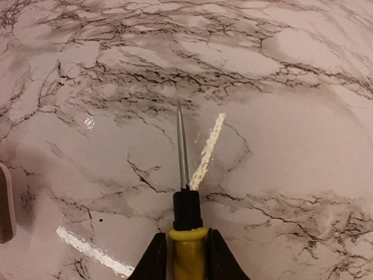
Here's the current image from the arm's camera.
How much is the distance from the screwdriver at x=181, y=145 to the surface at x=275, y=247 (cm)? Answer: about 8 cm
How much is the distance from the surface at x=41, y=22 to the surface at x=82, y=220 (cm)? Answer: about 23 cm
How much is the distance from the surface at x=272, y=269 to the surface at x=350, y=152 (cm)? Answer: about 9 cm
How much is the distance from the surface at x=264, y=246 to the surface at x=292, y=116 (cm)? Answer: about 8 cm
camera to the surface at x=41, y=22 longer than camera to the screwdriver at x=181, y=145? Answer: yes
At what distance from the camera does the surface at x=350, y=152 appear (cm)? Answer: about 11 cm
